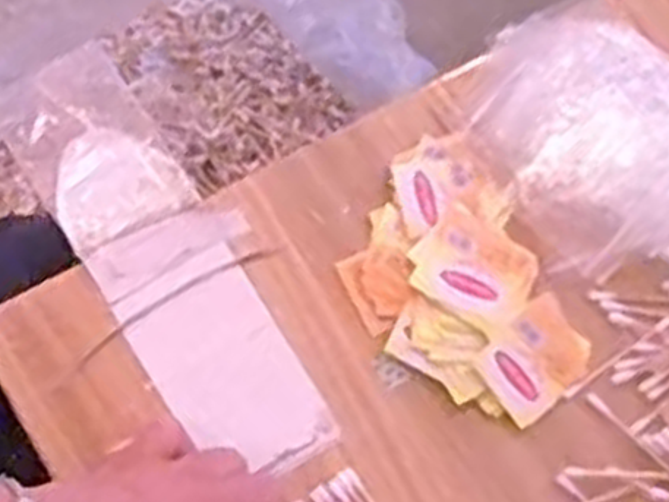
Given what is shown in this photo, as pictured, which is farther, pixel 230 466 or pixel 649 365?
pixel 649 365

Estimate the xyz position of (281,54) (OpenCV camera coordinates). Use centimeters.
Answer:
(-4.8, -17.9, 103.2)

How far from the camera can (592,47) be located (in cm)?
57.5

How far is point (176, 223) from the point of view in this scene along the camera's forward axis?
20.76 inches

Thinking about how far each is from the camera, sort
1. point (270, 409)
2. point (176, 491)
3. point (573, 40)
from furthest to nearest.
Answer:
point (573, 40)
point (270, 409)
point (176, 491)

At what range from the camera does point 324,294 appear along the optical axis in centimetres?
53.4

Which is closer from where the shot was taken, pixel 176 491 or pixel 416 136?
pixel 176 491

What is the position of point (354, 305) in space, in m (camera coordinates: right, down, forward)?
(0.009, 0.025, 0.534)

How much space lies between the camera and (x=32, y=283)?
20.16 inches

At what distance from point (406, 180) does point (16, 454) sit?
0.223 meters

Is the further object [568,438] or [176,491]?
[568,438]

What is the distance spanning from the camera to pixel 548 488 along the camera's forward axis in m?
0.525

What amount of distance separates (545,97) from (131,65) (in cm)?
52.0

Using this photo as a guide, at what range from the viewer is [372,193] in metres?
0.550

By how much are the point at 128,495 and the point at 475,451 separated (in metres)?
0.167

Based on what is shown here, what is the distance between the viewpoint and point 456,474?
522 mm

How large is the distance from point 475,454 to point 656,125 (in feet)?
0.600

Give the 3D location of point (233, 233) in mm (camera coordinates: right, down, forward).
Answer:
(-48, -8, 533)

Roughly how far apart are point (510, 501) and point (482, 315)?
0.084m

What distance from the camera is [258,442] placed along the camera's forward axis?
50.7 cm

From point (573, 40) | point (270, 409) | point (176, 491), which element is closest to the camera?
point (176, 491)

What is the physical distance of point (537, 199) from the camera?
56.0cm
